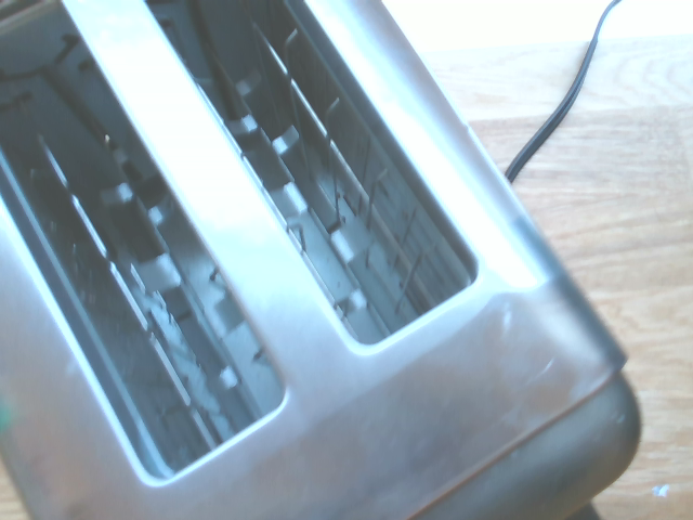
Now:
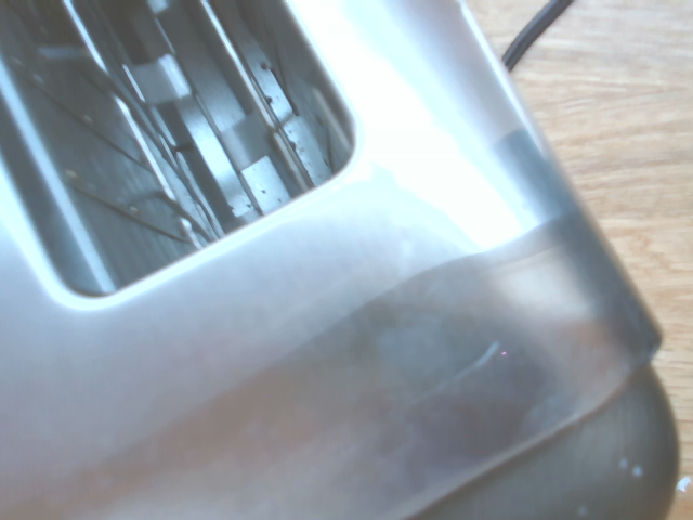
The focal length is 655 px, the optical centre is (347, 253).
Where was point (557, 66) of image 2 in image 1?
[542, 182]
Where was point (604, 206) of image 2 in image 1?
[586, 282]
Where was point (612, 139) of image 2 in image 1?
[587, 233]
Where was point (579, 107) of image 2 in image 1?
[561, 211]
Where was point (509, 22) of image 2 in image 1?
[504, 151]
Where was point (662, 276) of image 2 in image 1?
[633, 334]
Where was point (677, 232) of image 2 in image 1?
[641, 300]
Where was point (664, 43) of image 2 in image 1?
[618, 163]
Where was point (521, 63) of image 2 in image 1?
[516, 181]
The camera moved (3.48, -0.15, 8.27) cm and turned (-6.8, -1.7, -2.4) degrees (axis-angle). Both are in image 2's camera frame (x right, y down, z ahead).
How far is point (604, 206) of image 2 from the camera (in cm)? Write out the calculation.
Same point in image 1: (586, 282)
Lens distortion: small
With the camera's turn undone = (586, 282) rotated by (6.8, 1.7, 2.4) degrees = (609, 215)
Shift in y = 215 - 206 = 9 px, too small to triangulate
Depth by eye: about 25.2 cm
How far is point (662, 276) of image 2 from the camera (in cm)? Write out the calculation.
Same point in image 1: (633, 334)
Lens distortion: small
With the camera's turn undone = (633, 334) rotated by (6.8, 1.7, 2.4) degrees = (652, 269)
Shift in x = 652 - 662 = -10 px
Pixels from centre = 652 - 347 = 305 px
Depth = (focal length * move right - pixels from centre * move ahead) / shift = (655 * 3.48 - 305 * 8.27) / (-10) = (2279.4 - 2522.35) / (-10) = -242.95 / (-10) = 24.3 cm
